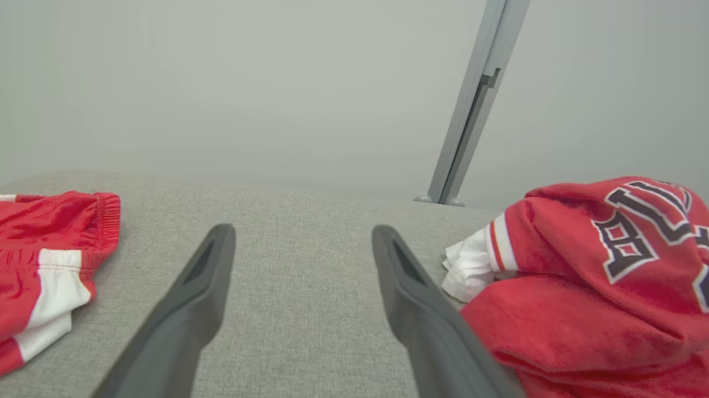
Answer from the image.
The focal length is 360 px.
farther object (the point at (24,277) | the point at (95,232)): the point at (95,232)
the point at (329,26) camera distance: 24.2 inches
the point at (132,213) distance from viewpoint: 12.6 inches
lens-to-point at (137,130) distance: 26.4 inches
distance from camera to the point at (629,364): 7.2 inches
camera-to-point at (10,152) distance: 26.5 inches
line length the point at (629,364) to the point at (95,232): 14.2 inches
